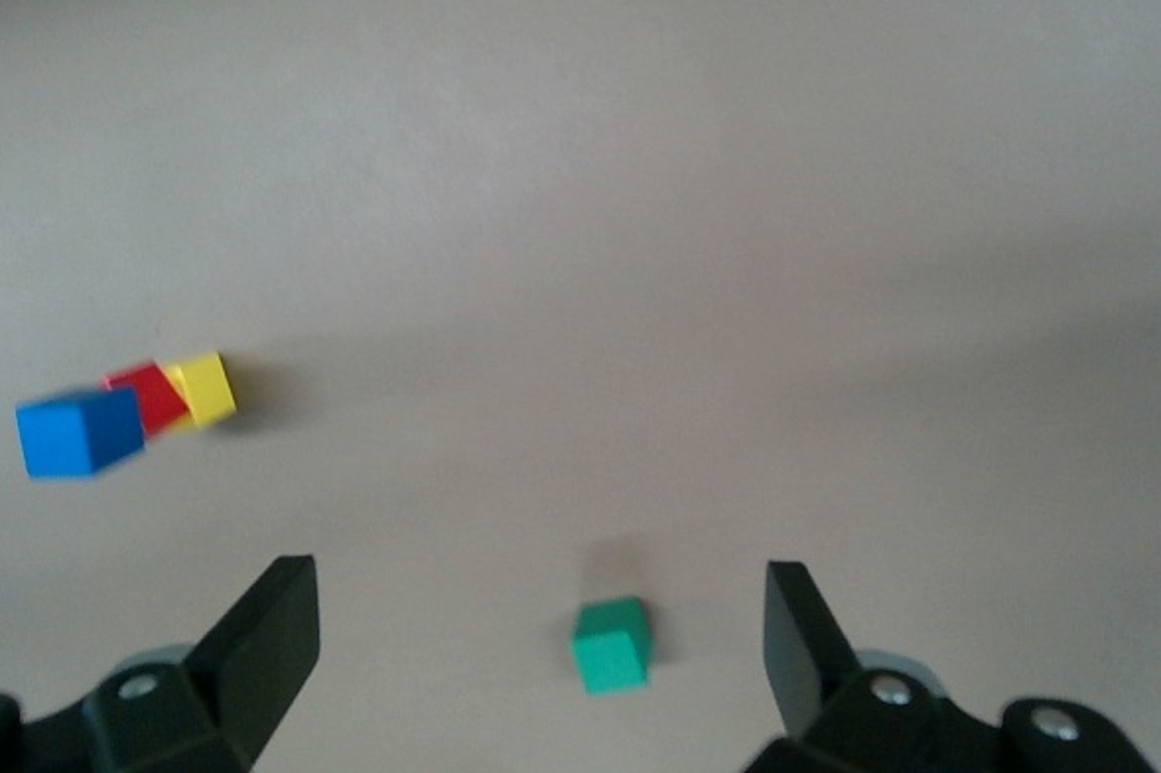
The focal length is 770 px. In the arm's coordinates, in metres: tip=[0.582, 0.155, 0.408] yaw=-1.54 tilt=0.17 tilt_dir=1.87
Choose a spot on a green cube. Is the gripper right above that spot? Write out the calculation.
Green cube: pixel (614, 645)
Where the gripper would land: (672, 294)
Gap right in the picture ≈ -0.040 m
Gap up in the picture ≈ -0.256 m
Picture right, in the arm's axes = (cos(yaw), sin(yaw)) = (cos(-1.54), sin(-1.54)) = (0.031, -1.000)
Picture up, in the arm's axes = (-sin(yaw), cos(yaw)) = (1.000, 0.031)
Move = gap right × picture right + gap up × picture up = -0.040 × (0.031, -1.000) + (-0.256) × (1.000, 0.031) = (-0.257, 0.032) m
Goal = tip + move = (0.582, 0.155) + (-0.257, 0.032) = (0.325, 0.187) m
Length of the move = √((-0.257)² + 0.032²) = 0.259 m
Lined up (within 0.02 m)? 0.259 ≥ 0.02, so no
